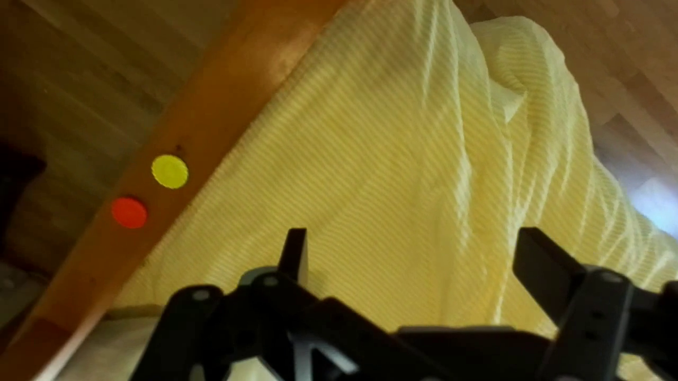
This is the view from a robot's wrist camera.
Q: what is distance of the orange disc to the camera
Use cm. Return JSON.
A: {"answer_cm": 38.2}
Q: Let me know whether the orange disc exceeds 1 cm in width. Return JSON.
A: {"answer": true}
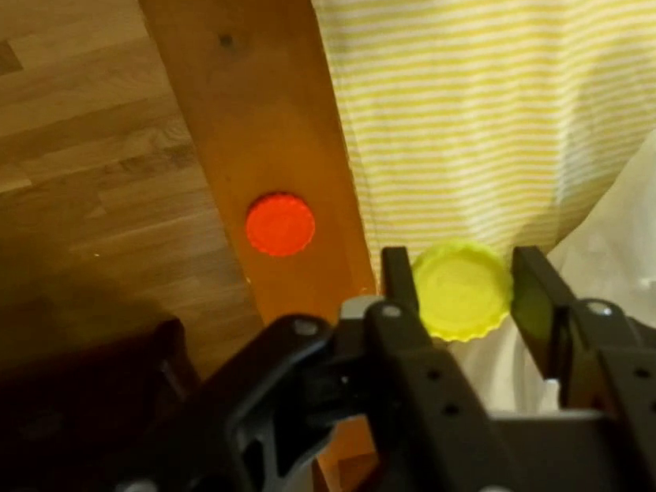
Q: what is distance of the orange disc to the camera
Use cm. Return JSON.
A: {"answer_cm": 27.1}
